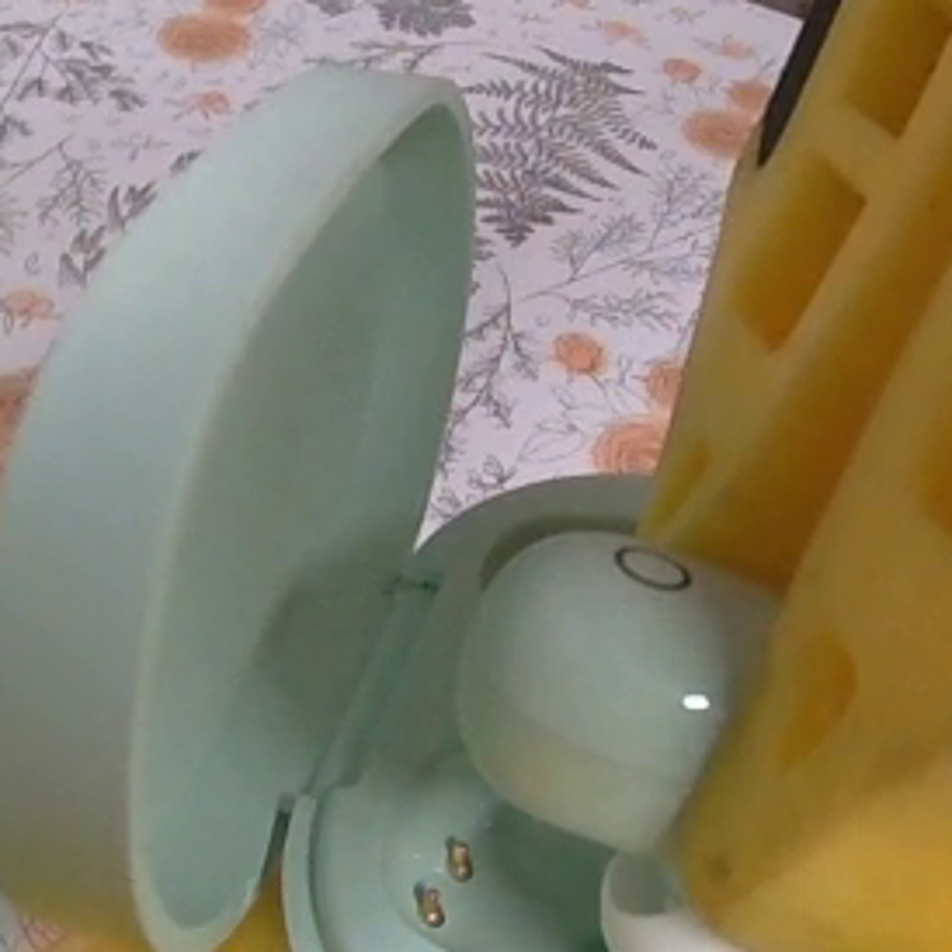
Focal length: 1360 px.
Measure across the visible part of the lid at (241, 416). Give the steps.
Actual size ~ 4.6 cm
Endpoints: (64, 921), (362, 75)
Size in pixels = sqrt((362 - 64)**2 + (921 - 75)**2) = 897 px
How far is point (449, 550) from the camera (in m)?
0.100
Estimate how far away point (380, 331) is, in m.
0.094
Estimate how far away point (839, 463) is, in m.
0.068
